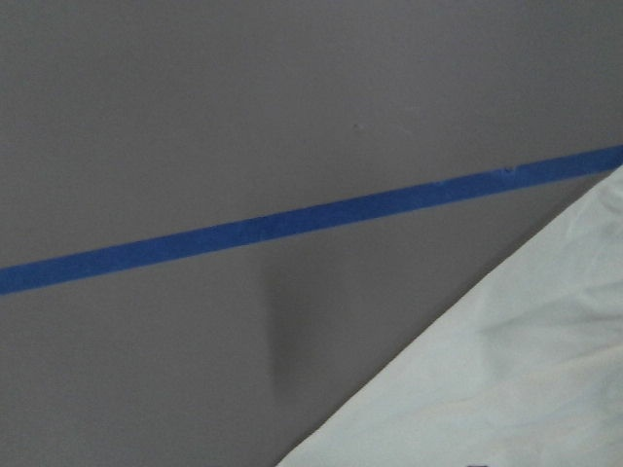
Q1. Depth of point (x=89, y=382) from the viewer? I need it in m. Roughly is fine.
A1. 0.17 meters

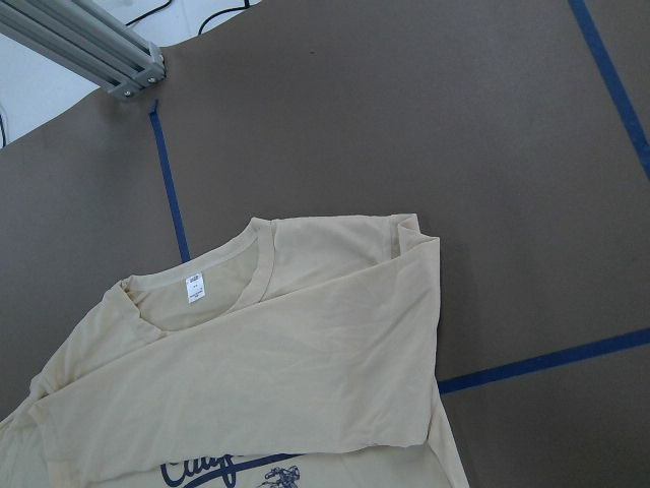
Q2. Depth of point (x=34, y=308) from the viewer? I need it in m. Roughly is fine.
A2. 0.54 meters

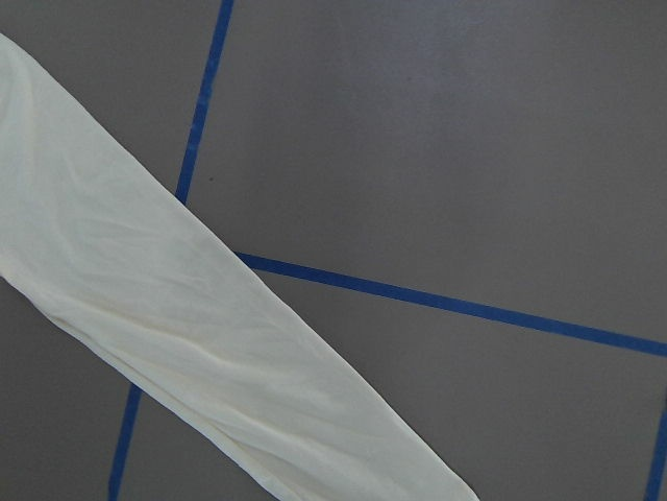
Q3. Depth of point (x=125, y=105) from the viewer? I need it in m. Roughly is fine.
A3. 0.39 meters

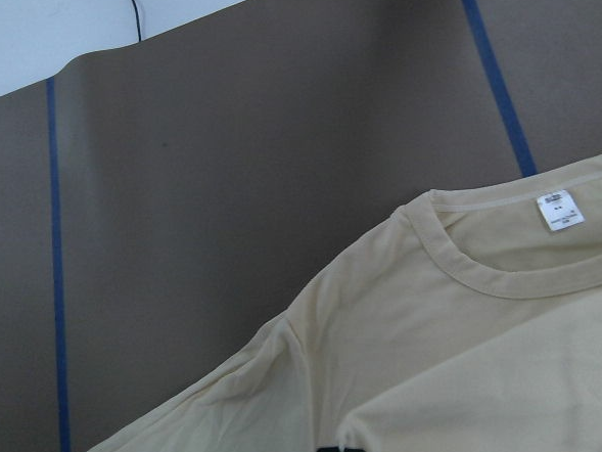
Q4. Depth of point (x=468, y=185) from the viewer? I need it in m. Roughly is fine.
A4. 0.34 meters

